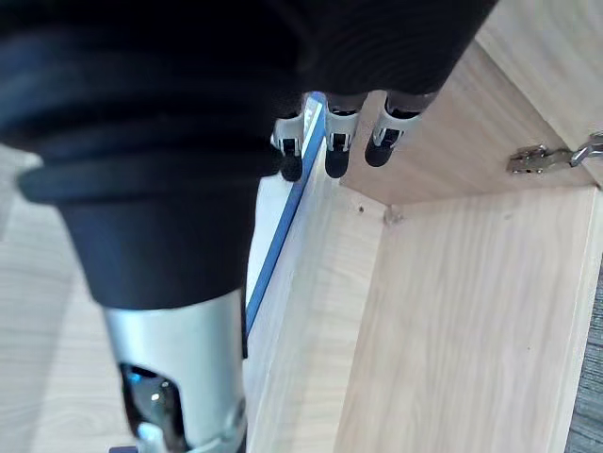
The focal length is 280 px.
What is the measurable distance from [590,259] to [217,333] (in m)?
0.419

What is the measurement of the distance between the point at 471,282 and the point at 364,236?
7.40 inches

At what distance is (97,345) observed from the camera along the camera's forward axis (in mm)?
387

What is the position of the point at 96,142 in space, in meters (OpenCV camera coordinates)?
(-0.032, -0.015, 0.047)

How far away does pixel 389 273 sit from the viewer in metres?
0.512

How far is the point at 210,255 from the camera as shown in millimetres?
61

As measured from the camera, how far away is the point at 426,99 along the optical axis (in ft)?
0.303

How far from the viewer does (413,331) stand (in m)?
0.449

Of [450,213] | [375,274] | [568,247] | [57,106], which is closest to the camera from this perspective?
[57,106]

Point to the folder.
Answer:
(279, 226)

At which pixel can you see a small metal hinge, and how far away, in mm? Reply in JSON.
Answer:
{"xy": [552, 156], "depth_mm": 278}

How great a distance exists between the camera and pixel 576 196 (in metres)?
0.323

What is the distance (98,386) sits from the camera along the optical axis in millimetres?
388

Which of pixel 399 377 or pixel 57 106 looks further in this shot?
pixel 399 377

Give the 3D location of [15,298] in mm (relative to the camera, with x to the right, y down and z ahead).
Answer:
(-337, 76, 342)

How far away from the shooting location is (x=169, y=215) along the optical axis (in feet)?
0.180

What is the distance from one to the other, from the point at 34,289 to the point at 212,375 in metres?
0.421

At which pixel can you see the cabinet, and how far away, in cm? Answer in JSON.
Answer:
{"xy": [452, 311], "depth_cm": 41.0}

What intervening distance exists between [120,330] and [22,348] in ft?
1.409

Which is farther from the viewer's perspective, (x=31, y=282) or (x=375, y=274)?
(x=375, y=274)
